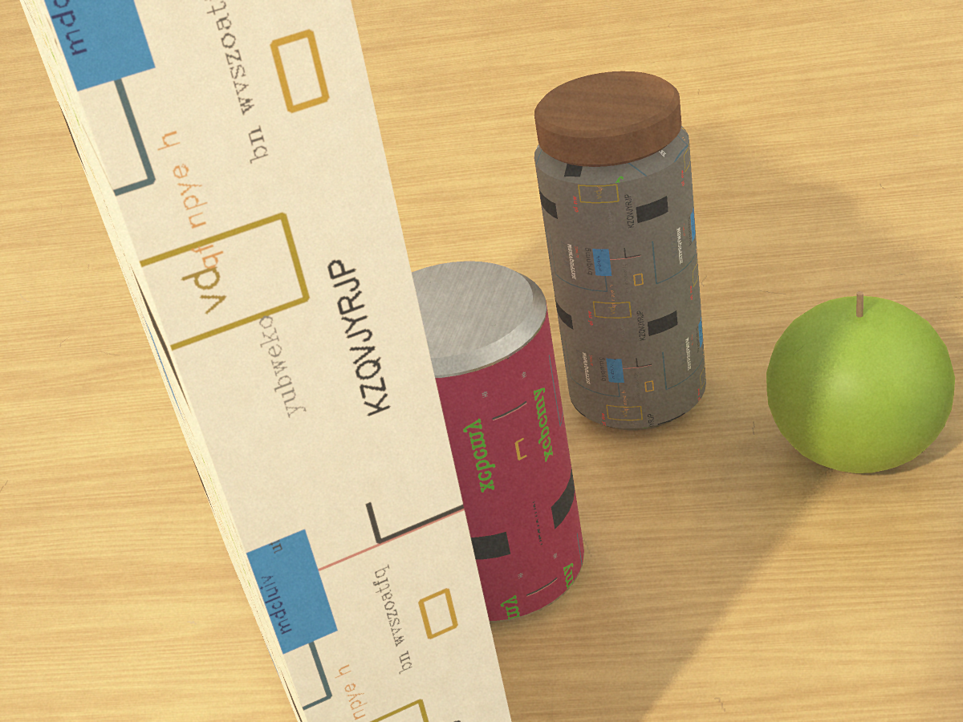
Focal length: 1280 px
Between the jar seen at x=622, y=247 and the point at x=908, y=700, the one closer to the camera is the point at x=908, y=700.
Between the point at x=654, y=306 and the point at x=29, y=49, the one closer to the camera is the point at x=654, y=306.
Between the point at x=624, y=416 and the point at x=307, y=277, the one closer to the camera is the point at x=307, y=277.
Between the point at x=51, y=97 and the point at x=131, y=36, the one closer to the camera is the point at x=131, y=36.
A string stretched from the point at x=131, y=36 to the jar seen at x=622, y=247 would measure 0.291 m.
